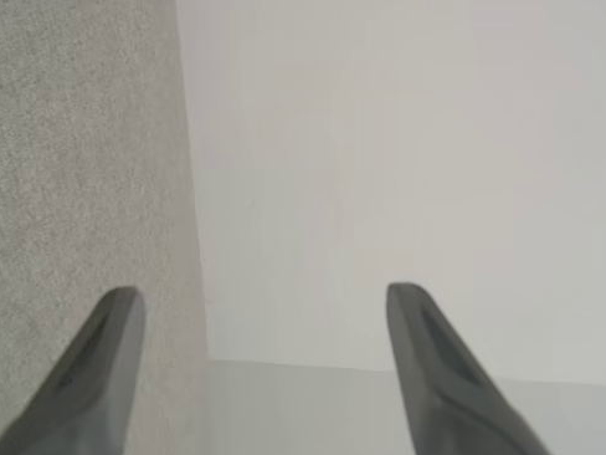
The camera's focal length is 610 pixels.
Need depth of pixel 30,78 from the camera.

That's 7.9 inches.

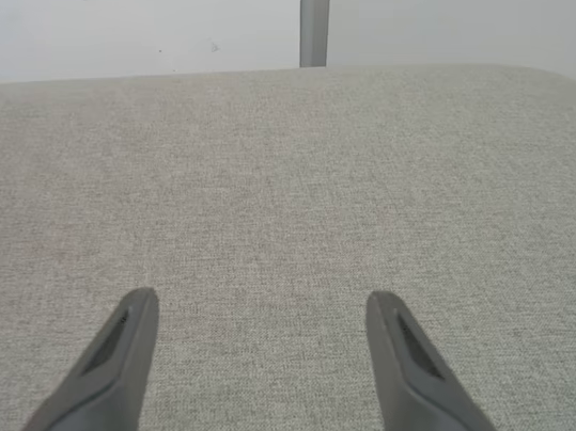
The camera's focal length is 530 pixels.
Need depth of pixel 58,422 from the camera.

That's 2.9 inches.

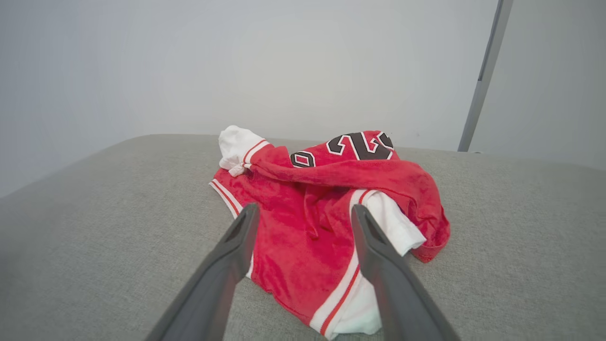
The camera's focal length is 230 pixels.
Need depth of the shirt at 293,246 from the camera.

That's 8.3 inches.

